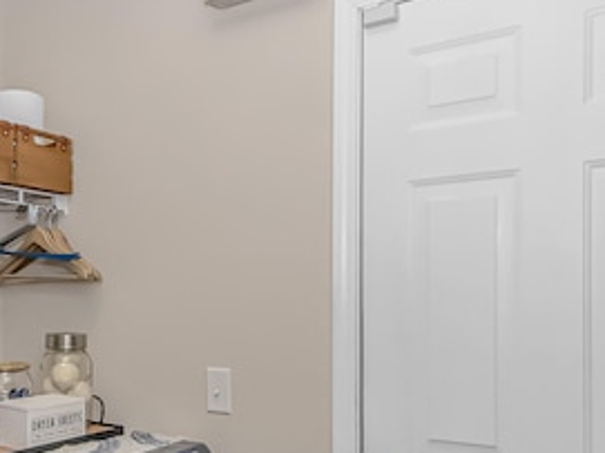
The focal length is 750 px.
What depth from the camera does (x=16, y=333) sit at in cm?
216

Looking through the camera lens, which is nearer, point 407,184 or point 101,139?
point 407,184

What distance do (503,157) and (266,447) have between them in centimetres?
84

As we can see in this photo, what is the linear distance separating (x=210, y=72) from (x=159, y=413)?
905mm

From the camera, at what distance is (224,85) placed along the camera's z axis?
6.33ft

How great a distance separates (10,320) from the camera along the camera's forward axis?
2182 millimetres

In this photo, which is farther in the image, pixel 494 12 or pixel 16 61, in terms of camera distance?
pixel 16 61

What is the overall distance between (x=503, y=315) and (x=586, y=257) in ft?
0.61

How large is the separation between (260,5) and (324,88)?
0.96ft

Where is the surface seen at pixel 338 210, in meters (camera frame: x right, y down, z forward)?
(0.07, -0.03, 1.75)

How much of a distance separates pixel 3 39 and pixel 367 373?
1548 millimetres

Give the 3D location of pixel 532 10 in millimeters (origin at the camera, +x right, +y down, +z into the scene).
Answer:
(440, -425, 1648)

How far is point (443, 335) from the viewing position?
5.42ft

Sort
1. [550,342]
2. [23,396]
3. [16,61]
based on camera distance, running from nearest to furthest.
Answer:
[550,342] < [23,396] < [16,61]

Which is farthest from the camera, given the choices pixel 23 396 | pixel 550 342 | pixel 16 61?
pixel 16 61

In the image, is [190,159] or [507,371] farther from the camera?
[190,159]

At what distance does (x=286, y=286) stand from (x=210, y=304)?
8.6 inches

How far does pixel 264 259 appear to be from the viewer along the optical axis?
6.03 feet

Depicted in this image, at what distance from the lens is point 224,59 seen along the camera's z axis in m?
1.94

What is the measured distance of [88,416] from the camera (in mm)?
1981

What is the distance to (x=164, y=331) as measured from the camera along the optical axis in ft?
6.40

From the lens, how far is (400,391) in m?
1.68

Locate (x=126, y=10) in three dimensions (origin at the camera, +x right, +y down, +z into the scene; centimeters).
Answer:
(-50, -61, 210)
